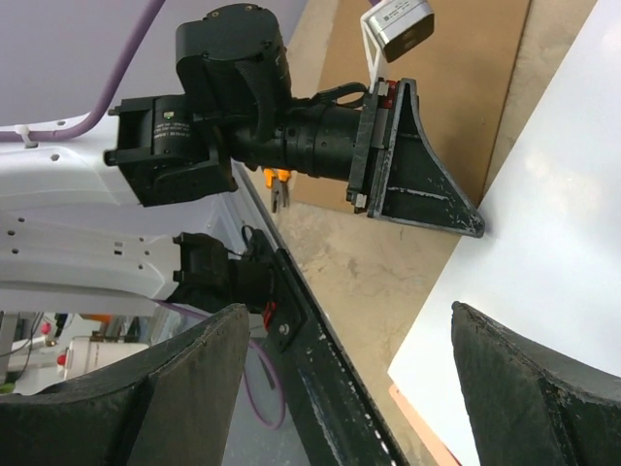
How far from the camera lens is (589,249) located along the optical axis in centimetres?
26.4

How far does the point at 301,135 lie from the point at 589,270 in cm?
22.1

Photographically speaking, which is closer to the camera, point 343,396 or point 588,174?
point 588,174

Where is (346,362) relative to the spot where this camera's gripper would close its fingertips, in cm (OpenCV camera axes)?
(2.8, 11.5, 31.5)

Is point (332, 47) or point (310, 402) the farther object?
point (332, 47)

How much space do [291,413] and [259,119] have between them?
366 mm

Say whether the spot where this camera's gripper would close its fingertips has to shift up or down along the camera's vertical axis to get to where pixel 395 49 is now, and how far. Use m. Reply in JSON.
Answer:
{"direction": "up", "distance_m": 0.155}

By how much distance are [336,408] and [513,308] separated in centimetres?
23.8

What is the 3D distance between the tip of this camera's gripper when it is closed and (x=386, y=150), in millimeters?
174

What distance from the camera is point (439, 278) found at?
1.198ft

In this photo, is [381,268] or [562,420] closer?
[562,420]

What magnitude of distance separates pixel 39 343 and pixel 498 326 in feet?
5.07

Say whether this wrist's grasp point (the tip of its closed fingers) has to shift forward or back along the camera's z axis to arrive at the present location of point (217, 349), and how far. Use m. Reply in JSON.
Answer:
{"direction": "back", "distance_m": 0.031}

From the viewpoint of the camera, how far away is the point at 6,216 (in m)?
0.42

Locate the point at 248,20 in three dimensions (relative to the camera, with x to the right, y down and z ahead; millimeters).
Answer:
(-38, -133, 270)

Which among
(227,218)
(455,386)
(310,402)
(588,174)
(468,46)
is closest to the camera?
(588,174)

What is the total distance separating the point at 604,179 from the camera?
0.863 feet

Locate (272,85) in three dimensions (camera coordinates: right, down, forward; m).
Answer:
(-0.025, -0.097, 0.283)

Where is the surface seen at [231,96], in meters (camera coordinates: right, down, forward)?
(-0.052, -0.091, 0.289)

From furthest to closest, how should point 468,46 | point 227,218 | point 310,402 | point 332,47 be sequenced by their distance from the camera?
1. point 227,218
2. point 332,47
3. point 310,402
4. point 468,46

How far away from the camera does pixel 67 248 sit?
0.44 meters

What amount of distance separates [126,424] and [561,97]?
34.2 cm

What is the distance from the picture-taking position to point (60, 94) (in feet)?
2.11

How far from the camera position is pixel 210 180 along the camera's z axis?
1.087 feet

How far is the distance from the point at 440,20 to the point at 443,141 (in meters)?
0.13

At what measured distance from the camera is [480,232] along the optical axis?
0.984ft

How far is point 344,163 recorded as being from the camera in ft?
1.02
